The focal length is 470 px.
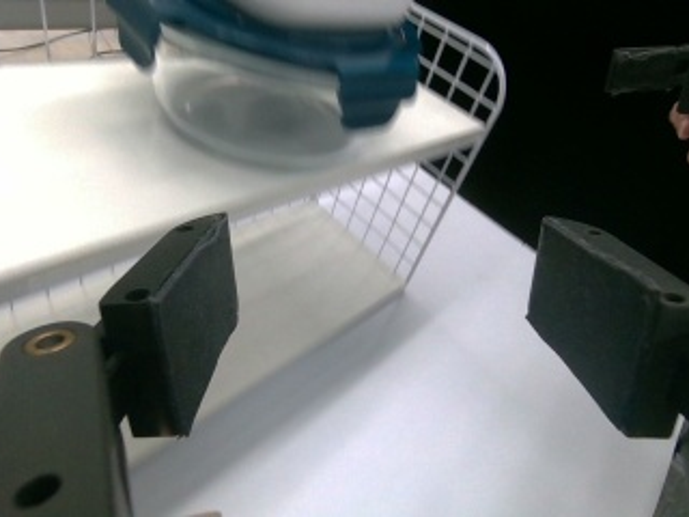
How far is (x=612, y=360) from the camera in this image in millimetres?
84

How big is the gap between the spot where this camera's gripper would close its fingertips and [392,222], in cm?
48.4

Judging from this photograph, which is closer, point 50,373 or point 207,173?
point 50,373

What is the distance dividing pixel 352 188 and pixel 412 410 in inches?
12.53

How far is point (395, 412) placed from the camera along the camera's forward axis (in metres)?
0.396

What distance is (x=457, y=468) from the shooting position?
37.3cm

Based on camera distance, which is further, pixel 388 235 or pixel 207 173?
pixel 388 235

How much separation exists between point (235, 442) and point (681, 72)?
14.87 inches

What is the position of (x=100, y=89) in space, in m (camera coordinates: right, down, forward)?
(-0.136, -0.094, 0.261)

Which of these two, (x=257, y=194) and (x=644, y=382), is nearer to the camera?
(x=644, y=382)

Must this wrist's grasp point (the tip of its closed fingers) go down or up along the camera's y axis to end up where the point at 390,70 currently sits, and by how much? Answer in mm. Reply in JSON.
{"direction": "up", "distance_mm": 82}

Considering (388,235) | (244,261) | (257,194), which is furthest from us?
(388,235)

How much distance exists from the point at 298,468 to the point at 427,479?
4.00 inches

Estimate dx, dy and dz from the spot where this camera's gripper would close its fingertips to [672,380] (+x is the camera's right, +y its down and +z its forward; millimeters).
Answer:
(49, 25, -31)

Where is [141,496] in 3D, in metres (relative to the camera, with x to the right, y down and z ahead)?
(-0.130, 0.152, 0.298)

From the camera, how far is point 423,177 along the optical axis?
682 millimetres

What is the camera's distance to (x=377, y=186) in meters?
0.641

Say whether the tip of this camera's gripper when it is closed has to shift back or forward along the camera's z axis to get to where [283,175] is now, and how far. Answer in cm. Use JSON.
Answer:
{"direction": "forward", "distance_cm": 13.6}

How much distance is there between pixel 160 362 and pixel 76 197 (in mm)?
154

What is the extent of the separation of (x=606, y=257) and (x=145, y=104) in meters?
0.250

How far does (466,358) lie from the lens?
0.462m

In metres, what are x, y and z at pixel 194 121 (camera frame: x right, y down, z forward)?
(-0.075, -0.069, 0.235)

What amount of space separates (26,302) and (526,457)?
0.427m

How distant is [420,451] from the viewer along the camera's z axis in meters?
0.376

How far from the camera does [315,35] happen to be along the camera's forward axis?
20.0cm

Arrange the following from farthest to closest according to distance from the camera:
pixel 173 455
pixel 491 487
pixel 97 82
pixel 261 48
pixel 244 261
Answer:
pixel 244 261 > pixel 491 487 > pixel 173 455 > pixel 97 82 > pixel 261 48

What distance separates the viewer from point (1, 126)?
0.712 ft
